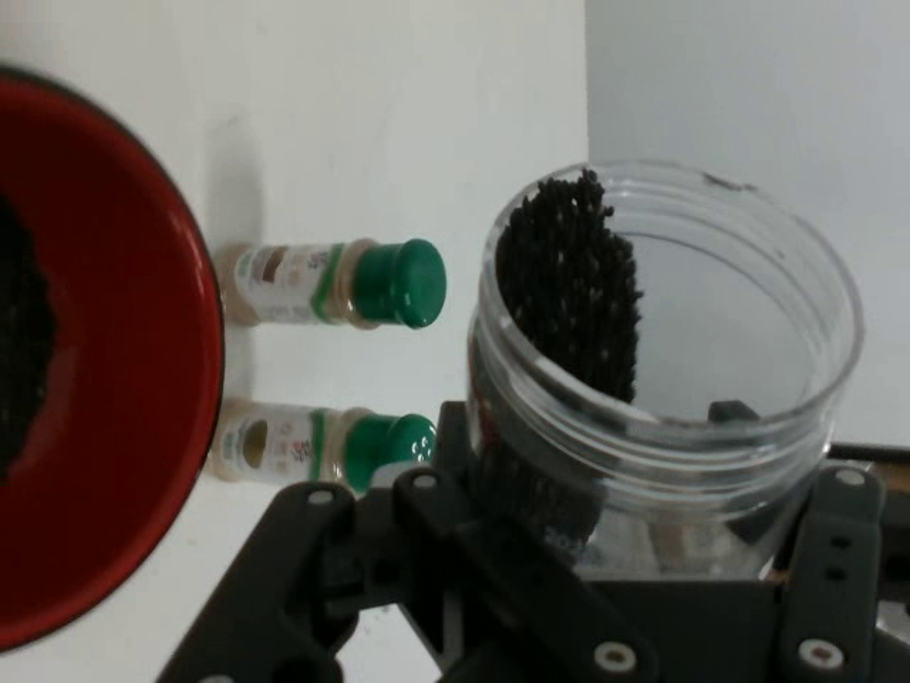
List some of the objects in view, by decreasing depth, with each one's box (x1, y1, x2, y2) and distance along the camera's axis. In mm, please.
1. green-capped spice bottle: [210, 400, 435, 494]; 357 mm
2. green-capped spice bottle: [216, 239, 446, 329]; 342 mm
3. red bowl: [0, 70, 223, 649]; 297 mm
4. black granules: [0, 195, 55, 481]; 289 mm

